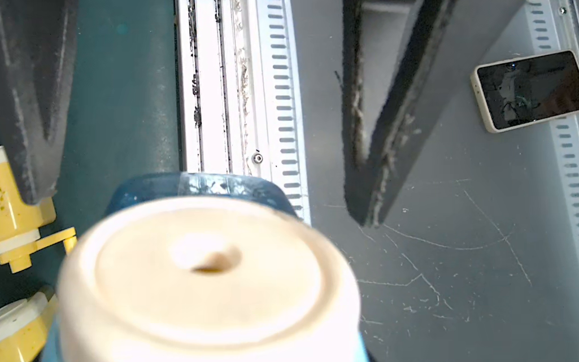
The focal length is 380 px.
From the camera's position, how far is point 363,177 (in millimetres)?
100

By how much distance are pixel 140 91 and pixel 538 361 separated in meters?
0.507

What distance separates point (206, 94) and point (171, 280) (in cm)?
34.5

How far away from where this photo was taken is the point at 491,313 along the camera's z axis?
19.55 inches

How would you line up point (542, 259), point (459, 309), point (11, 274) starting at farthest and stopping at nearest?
point (542, 259)
point (459, 309)
point (11, 274)

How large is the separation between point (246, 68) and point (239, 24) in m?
0.048

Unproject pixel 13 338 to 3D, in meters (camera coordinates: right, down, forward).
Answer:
(-0.185, 0.101, 0.235)

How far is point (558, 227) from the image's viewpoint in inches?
21.51

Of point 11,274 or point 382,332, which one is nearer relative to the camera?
point 11,274

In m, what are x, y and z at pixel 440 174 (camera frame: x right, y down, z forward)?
(0.162, -0.011, 0.486)

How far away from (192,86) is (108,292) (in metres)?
0.347

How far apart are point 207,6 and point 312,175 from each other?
0.206 m

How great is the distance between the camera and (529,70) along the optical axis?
53.9cm

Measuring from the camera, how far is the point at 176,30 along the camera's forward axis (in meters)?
0.379

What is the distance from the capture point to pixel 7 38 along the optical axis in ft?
0.193

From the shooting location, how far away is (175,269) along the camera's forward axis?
2.44 inches

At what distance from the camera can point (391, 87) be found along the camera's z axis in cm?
8.7

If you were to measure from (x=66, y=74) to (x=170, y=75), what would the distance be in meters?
0.297

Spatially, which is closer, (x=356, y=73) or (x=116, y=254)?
(x=116, y=254)

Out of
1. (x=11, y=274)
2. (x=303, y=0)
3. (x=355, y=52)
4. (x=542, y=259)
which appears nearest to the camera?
(x=355, y=52)

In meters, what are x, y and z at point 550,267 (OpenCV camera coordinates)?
(0.284, 0.086, 0.535)

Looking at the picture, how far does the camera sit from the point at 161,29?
0.367m
